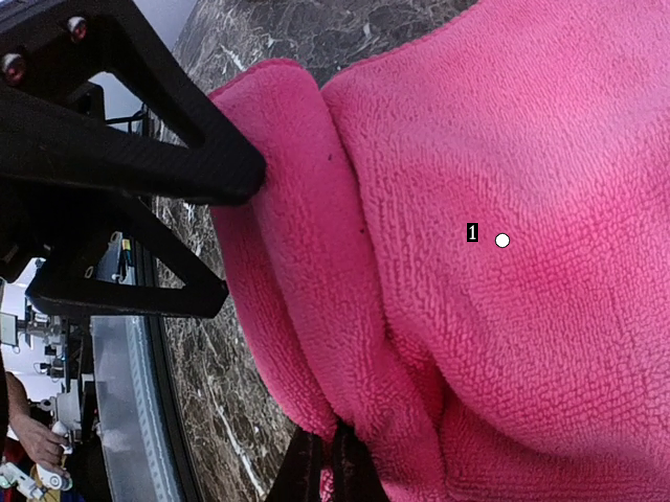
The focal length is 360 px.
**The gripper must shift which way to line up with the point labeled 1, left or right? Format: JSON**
{"result": "right"}

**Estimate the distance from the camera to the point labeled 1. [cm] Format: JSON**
{"result_cm": 7.0}

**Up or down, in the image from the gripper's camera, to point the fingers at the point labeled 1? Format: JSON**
{"result": "up"}

